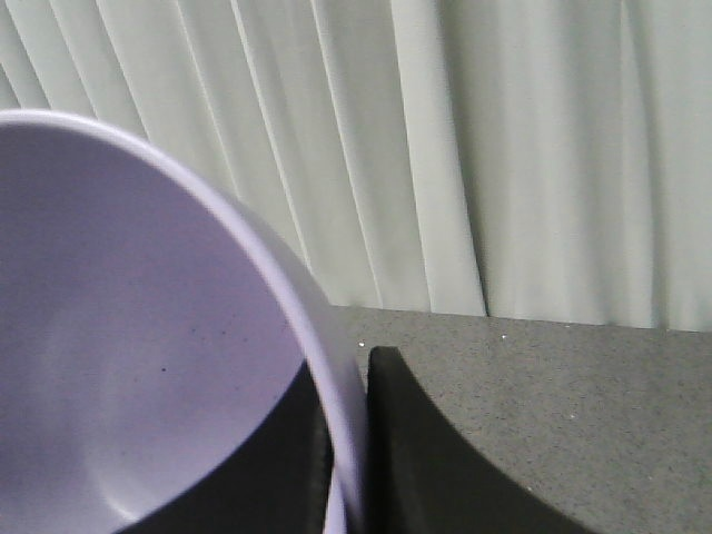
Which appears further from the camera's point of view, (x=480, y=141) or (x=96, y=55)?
(x=96, y=55)

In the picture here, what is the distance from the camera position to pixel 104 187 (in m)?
0.143

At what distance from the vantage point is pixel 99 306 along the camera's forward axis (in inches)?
6.82

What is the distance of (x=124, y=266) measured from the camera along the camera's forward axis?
0.540ft

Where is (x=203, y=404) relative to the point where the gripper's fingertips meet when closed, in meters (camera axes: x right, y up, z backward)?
(-0.048, -0.019, -0.054)

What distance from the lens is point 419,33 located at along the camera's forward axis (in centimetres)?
70.7

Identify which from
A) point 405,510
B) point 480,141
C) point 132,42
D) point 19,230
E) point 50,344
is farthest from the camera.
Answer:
point 132,42

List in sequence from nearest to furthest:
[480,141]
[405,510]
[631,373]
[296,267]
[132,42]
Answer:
[405,510], [296,267], [631,373], [480,141], [132,42]

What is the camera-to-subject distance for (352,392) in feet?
0.312

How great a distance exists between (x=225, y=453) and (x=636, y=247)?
716mm

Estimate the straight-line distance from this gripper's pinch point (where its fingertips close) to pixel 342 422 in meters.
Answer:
0.034

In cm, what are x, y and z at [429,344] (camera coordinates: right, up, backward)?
(11.6, -14.9, -85.6)

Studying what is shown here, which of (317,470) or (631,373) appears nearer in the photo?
(317,470)

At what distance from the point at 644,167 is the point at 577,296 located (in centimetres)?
20.9

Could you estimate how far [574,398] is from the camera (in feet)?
2.262

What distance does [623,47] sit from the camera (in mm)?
653

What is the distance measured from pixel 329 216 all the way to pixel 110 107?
0.462 m

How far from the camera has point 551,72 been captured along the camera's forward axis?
2.258 ft

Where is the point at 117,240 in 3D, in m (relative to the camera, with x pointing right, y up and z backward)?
(-0.068, 0.002, -0.158)

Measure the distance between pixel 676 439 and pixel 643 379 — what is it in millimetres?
100

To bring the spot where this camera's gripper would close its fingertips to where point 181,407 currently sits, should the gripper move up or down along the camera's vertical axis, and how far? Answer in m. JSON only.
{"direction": "down", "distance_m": 0.021}

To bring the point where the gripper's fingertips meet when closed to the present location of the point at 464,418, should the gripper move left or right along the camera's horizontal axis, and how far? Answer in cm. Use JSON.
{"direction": "right", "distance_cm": 13.8}

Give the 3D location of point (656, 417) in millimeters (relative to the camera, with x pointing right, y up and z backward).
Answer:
(345, -194, -634)

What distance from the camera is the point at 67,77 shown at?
102.5 cm

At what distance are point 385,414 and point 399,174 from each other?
77.9 centimetres

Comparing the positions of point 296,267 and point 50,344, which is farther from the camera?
point 50,344

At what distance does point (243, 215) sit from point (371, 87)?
73.8 cm
